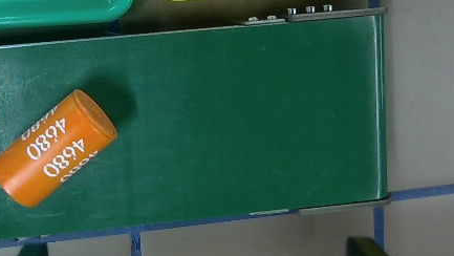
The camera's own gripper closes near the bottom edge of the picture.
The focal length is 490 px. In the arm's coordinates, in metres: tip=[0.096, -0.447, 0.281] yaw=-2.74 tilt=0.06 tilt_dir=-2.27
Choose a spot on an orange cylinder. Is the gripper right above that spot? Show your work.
Orange cylinder: pixel (76, 130)
Going straight down, the gripper lands at: (158, 128)
Offset right in the image: about -0.059 m
Offset up in the image: about 0.007 m
Image right, in the arm's axes = (cos(yaw), sin(yaw)) = (cos(-2.74), sin(-2.74)) = (-0.920, -0.391)
Image up, in the arm's axes = (-sin(yaw), cos(yaw)) = (0.391, -0.920)
Move = offset right * image right + offset up * image up = -0.059 * (-0.920, -0.391) + 0.007 * (0.391, -0.920) = (0.057, 0.017) m
Goal = tip + move = (0.096, -0.447) + (0.057, 0.017) = (0.153, -0.430) m
Distance to move = sqrt(0.057^2 + 0.017^2) = 0.059 m
Lined up (within 0.02 m)? 0.059 >= 0.02, so no
